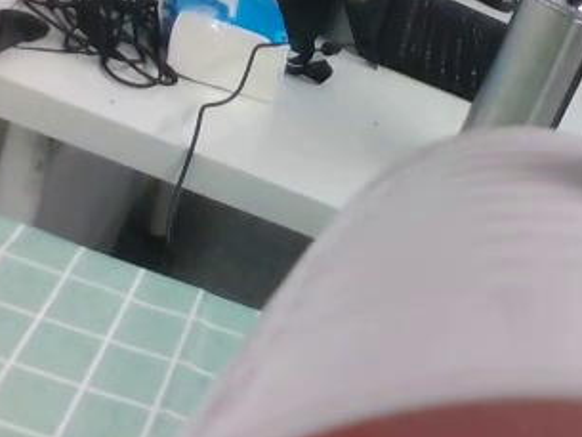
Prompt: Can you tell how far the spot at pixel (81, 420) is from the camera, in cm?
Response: About 61.7 centimeters.

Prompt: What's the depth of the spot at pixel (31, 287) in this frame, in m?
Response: About 0.706 meters.

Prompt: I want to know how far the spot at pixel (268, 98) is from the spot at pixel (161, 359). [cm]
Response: About 43.7 centimeters.

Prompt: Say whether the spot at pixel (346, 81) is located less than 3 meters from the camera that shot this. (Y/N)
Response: Y.

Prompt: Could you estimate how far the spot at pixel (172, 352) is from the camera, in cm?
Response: About 69.5 centimeters.

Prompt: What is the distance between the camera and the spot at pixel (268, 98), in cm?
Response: About 107.3 centimeters.

